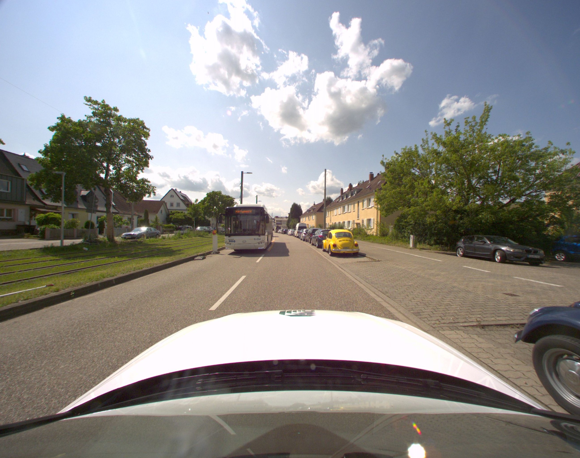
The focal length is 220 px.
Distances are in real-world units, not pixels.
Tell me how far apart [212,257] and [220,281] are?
617cm

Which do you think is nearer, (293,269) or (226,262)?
(293,269)

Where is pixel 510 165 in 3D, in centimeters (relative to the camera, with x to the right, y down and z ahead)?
(1421, -400, 1422)

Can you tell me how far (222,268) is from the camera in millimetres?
8661

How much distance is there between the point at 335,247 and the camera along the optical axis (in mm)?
11595

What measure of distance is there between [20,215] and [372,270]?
1406 inches

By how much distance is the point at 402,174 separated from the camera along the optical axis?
707 inches

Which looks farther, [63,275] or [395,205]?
[395,205]

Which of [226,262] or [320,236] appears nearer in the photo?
[226,262]

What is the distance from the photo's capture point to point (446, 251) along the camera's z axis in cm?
1481

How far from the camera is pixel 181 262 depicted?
33.1 feet

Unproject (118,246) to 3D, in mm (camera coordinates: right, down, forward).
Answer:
(-13614, 1458, 16847)

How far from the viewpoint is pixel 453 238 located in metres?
15.9

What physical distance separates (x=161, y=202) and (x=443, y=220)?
2238 inches

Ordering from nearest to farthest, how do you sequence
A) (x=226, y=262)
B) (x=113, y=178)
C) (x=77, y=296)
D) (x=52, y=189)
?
(x=77, y=296) < (x=226, y=262) < (x=52, y=189) < (x=113, y=178)

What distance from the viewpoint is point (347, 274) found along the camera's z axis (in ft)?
23.9

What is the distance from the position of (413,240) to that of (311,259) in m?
9.15

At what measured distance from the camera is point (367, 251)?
529 inches

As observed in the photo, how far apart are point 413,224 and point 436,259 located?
10.2 m

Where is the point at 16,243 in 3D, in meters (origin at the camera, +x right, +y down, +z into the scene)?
(-22.11, 1.25, 17.27)

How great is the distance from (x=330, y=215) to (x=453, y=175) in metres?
32.8

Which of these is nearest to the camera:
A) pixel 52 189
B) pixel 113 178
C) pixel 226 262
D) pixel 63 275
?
pixel 63 275

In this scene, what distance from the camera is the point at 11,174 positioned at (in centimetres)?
2461
